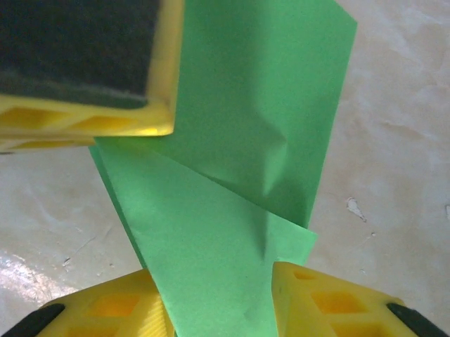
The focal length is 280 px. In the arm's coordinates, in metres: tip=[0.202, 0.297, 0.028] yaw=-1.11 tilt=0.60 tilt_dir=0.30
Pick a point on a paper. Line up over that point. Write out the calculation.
Paper: pixel (227, 149)
Where the gripper would land: (226, 275)
Error right in the image ≈ 0.002 m
Error up in the image ≈ 0.046 m
Image right, in the arm's axes = (cos(yaw), sin(yaw)) = (cos(-1.11), sin(-1.11)) = (0.445, -0.896)
Image up, in the arm's axes = (-sin(yaw), cos(yaw)) = (0.896, 0.445)
Move = error right × image right + error up × image up = 0.002 × (0.445, -0.896) + 0.046 × (0.896, 0.445) = (0.042, 0.019) m
New position = tip + move = (0.202, 0.297) + (0.042, 0.019) = (0.244, 0.316) m
Length of the move = √(0.042² + 0.019²) = 0.046 m
Lined up already (within 0.02 m)? 0.046 ≥ 0.02, so no
